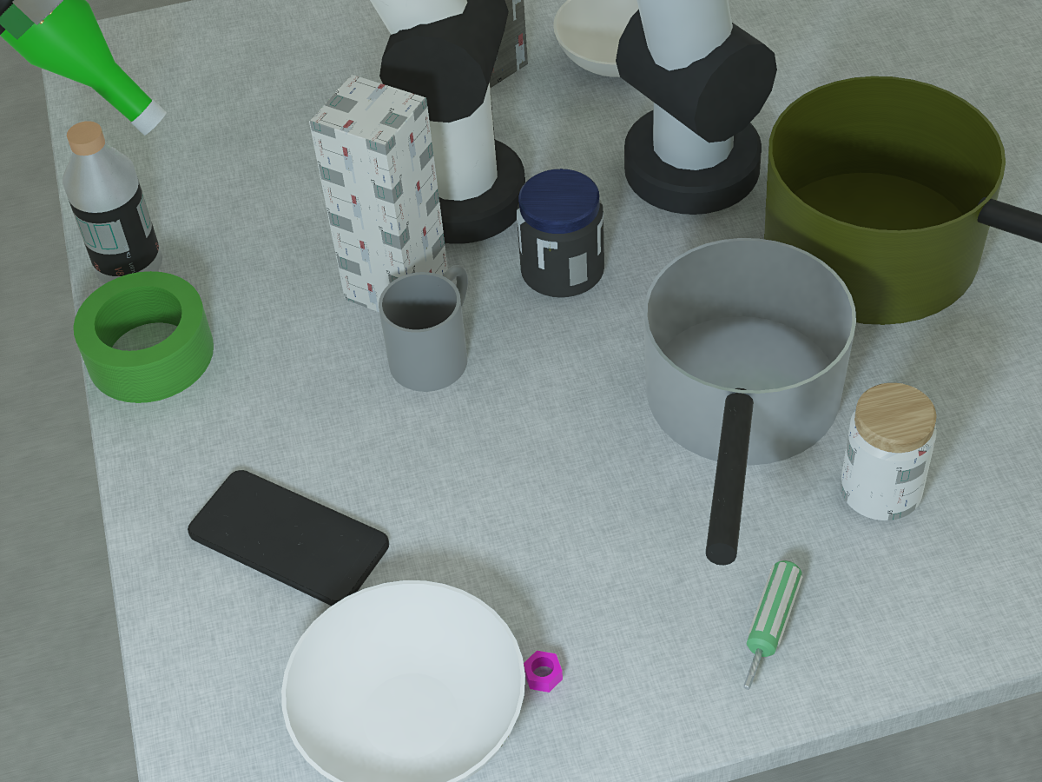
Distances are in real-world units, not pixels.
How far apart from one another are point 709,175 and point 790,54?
0.240 m

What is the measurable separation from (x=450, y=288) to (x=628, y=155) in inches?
10.18

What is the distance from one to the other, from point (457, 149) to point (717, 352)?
0.968 feet

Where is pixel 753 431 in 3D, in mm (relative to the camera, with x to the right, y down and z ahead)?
(185, 32, 1286)

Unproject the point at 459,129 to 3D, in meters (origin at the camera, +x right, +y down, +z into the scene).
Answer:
(-0.054, -0.231, 1.429)

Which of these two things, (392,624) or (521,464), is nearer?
(392,624)

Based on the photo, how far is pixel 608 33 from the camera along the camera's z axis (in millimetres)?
1687

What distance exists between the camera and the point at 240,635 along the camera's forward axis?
1.244 metres

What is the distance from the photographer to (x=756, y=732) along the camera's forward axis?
1.168 m

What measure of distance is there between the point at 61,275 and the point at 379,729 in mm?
1379

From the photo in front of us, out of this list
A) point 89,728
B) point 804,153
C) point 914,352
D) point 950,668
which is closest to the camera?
point 950,668

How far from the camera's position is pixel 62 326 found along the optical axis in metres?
2.301

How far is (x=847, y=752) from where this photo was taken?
1814mm

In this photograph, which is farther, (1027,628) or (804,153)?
(804,153)

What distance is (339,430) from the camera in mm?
1369

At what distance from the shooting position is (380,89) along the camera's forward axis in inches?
52.18

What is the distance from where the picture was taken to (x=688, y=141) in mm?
1476
